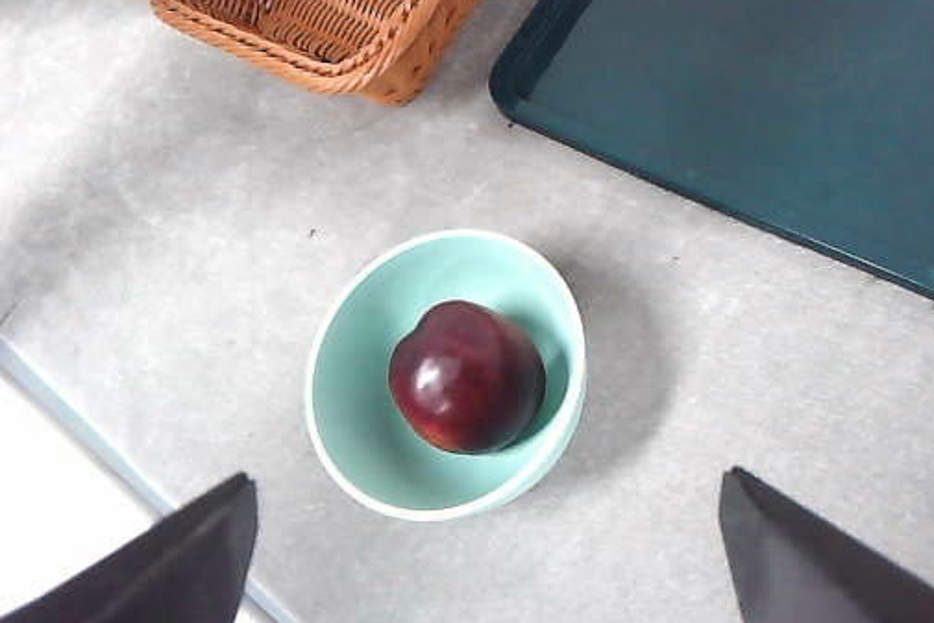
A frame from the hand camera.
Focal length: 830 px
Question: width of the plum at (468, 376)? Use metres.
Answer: around 0.065 m

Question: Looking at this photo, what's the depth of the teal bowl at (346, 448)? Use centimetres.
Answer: around 34.3 cm

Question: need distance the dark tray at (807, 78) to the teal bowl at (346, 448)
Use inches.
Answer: around 10.3 in

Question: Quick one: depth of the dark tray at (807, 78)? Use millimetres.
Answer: around 381 mm

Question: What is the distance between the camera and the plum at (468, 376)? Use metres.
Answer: around 0.322 m

